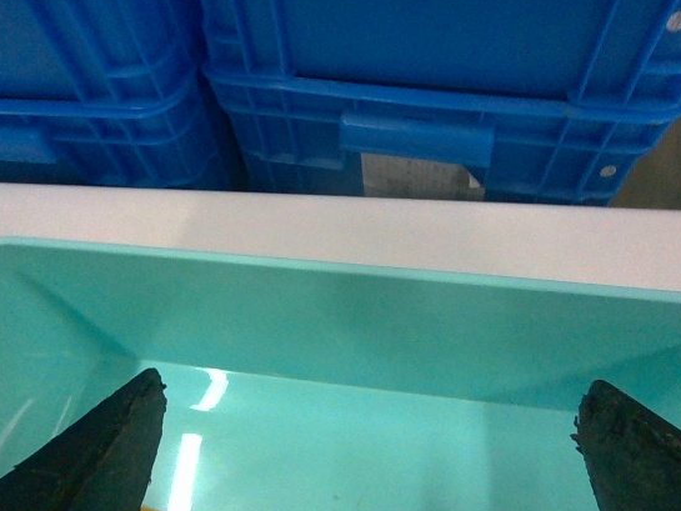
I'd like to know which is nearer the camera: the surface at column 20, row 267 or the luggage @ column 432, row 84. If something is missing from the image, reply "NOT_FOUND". NOT_FOUND
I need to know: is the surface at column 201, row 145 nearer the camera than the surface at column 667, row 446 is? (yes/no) no
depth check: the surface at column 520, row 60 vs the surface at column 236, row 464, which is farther the surface at column 520, row 60
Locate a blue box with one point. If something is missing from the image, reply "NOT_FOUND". column 417, row 39
